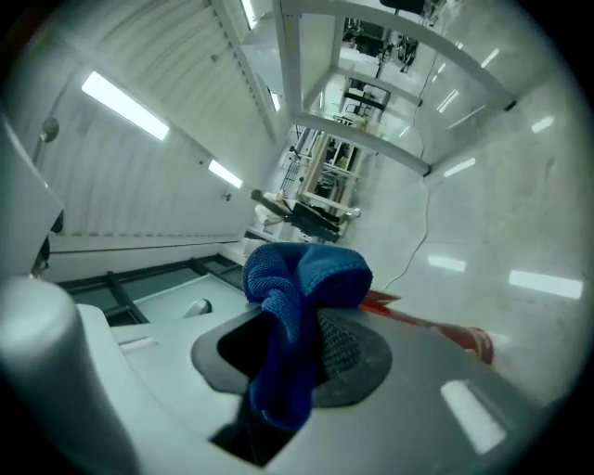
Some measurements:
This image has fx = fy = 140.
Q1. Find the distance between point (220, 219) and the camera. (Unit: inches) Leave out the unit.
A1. 132.0

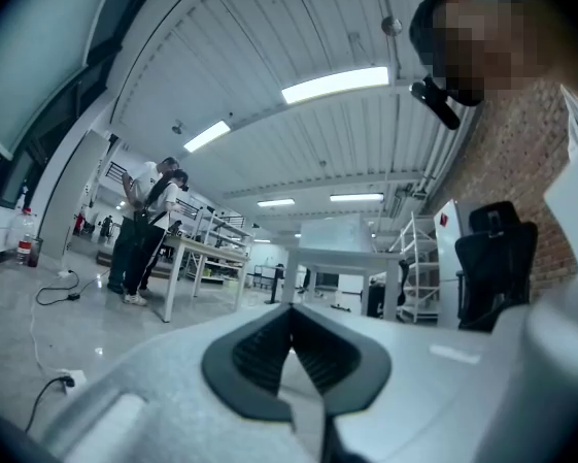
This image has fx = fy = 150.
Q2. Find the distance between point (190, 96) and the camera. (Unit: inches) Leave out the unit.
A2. 64.0

